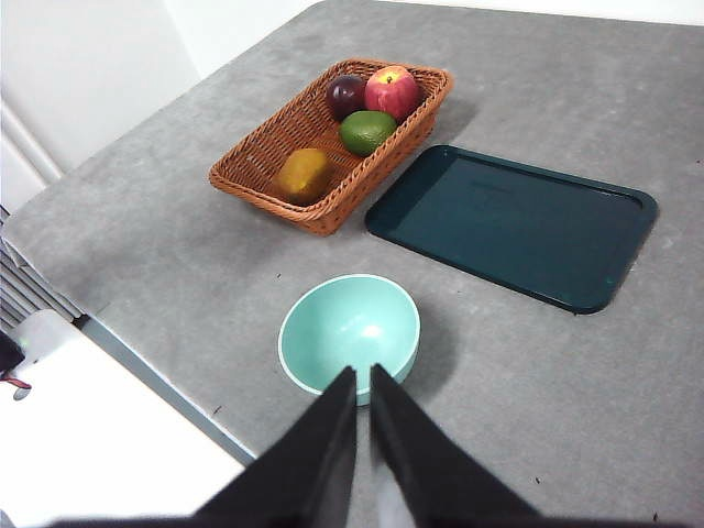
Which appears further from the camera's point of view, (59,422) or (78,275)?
(78,275)

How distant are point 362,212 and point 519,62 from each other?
352 millimetres

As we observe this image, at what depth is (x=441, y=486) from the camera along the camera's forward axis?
72mm

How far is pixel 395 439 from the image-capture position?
8.6 cm

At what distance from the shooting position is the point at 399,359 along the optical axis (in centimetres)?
42.0

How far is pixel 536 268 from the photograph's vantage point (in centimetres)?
47.0

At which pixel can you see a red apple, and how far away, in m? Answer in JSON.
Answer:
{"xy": [395, 90], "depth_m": 0.608}

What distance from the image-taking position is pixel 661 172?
52.0cm

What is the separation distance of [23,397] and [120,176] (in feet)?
1.217

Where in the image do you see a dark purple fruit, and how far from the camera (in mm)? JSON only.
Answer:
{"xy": [347, 96], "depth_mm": 647}

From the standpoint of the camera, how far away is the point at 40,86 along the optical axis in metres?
1.279

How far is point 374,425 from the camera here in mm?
108

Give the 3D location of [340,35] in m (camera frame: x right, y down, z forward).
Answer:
(-0.038, -0.421, 0.923)

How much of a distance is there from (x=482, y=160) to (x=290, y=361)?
13.31 inches

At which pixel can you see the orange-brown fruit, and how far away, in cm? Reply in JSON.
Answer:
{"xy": [303, 172], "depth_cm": 57.6}

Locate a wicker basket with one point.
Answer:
(255, 183)

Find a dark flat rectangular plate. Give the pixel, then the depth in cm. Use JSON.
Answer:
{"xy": [512, 226], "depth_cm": 51.4}

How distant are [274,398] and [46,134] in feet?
4.184

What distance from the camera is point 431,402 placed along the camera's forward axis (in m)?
0.411

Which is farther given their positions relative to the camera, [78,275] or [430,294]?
[78,275]

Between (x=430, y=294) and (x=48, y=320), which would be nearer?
(x=430, y=294)

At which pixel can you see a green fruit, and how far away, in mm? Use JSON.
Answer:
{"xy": [365, 131], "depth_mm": 599}

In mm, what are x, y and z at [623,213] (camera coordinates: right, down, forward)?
(257, -48, 490)
